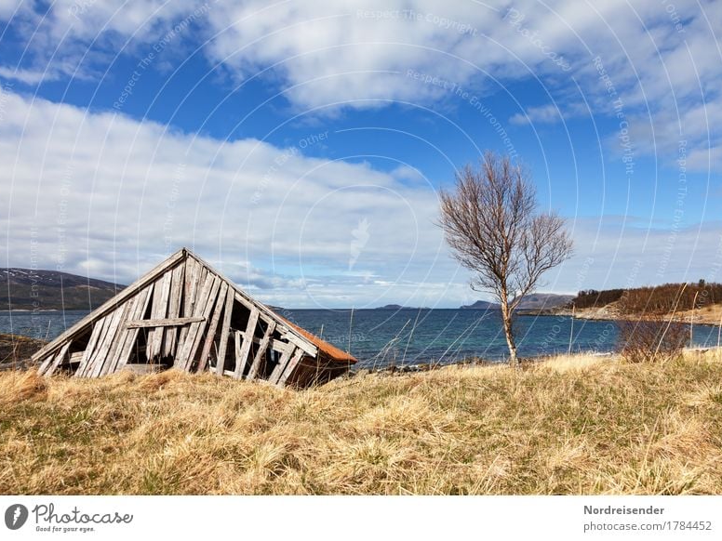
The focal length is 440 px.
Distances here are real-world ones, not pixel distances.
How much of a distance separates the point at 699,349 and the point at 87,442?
1275 centimetres

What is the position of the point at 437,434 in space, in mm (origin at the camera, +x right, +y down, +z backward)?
(863, 1851, -4986)

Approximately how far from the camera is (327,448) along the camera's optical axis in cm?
463

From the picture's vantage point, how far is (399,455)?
4.24 meters

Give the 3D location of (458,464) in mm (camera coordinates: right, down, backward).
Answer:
(924, 1847, -4213)

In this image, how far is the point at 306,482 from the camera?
154 inches

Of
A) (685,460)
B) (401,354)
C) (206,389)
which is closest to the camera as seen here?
(685,460)

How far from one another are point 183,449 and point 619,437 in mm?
4599

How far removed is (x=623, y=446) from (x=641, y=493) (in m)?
1.18

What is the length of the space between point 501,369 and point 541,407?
17.5ft

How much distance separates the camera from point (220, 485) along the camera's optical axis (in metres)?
3.87

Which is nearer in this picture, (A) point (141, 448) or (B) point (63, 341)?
(A) point (141, 448)

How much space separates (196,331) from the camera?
11799mm

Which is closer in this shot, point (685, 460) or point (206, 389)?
point (685, 460)

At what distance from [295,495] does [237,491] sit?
0.78 metres

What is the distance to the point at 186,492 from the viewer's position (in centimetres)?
383

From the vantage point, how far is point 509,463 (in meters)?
4.19

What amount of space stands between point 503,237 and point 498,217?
2.60ft

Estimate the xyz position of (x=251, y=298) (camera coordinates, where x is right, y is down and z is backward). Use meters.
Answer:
(-2.80, 0.73, -11.29)

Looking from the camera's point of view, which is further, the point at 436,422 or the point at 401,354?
the point at 401,354

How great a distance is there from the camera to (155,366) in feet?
38.7

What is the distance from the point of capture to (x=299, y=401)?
22.6 ft

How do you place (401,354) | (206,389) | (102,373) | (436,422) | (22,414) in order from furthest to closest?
(401,354), (102,373), (206,389), (22,414), (436,422)
